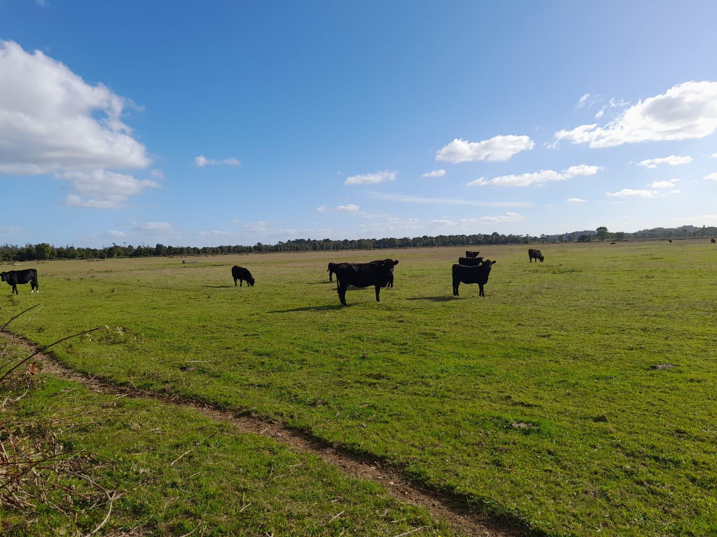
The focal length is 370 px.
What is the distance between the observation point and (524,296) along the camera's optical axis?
2022cm

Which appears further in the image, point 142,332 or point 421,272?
point 421,272

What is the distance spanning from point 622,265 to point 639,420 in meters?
37.0

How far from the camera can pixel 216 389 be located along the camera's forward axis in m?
8.66

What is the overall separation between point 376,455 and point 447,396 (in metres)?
2.67

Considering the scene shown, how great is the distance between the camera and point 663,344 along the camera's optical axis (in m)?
10.7

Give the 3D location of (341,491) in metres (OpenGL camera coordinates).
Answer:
(-0.23, -3.01, -4.93)

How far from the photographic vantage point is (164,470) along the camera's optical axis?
5.38 m

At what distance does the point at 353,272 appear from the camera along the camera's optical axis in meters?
19.6

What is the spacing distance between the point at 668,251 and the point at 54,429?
243ft

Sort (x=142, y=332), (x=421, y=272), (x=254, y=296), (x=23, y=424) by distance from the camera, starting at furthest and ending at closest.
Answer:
(x=421, y=272)
(x=254, y=296)
(x=142, y=332)
(x=23, y=424)

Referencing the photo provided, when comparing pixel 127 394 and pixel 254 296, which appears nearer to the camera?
pixel 127 394

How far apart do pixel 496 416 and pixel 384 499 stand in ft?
9.99

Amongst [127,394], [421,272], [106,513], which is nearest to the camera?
[106,513]

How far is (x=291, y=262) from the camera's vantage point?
67.3 metres

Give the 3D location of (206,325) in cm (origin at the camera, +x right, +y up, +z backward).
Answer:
(-655, -245, -1580)

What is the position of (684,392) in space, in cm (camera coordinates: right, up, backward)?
(670, -256, -753)

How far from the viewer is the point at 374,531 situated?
4.18m

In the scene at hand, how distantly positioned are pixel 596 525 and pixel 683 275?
2917 cm

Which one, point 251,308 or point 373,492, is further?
point 251,308

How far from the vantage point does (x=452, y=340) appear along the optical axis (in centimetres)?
1220

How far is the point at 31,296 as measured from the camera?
25859 mm

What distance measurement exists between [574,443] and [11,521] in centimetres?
772
